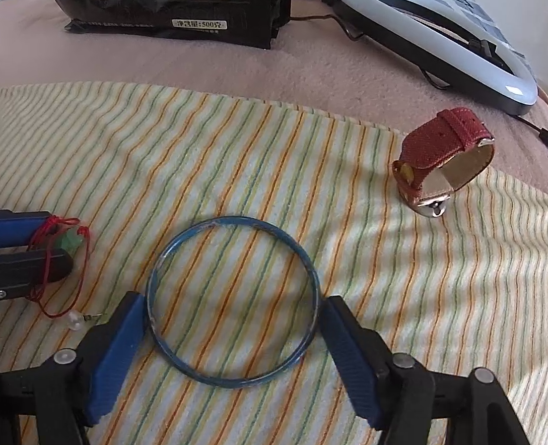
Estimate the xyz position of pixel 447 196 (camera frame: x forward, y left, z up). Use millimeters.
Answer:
(152, -99, 14)

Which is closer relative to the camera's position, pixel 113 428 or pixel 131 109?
pixel 113 428

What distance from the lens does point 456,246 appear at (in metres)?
0.14

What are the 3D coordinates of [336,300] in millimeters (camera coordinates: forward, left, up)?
(111, -24, -29)

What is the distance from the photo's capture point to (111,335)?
7.8 cm

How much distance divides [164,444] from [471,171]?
0.635 feet

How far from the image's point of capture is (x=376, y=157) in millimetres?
159

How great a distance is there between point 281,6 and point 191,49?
8.7 cm

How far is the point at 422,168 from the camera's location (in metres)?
0.12

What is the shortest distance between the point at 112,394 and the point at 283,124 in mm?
149

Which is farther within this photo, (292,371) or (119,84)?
(119,84)

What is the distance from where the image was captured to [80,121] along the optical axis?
0.506 feet

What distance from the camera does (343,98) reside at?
187 mm

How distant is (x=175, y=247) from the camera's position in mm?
123

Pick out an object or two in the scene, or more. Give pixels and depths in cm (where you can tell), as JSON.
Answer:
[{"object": "blue bangle", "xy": [233, 302]}, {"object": "red-strapped watch", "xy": [444, 162]}, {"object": "pendant", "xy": [69, 242], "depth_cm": 11.8}, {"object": "ring light", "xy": [442, 36]}]

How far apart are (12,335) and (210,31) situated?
243mm

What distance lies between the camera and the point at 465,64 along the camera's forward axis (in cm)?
18.1

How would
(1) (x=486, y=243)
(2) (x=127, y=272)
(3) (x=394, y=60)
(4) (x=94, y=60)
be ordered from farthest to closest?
1. (3) (x=394, y=60)
2. (4) (x=94, y=60)
3. (1) (x=486, y=243)
4. (2) (x=127, y=272)
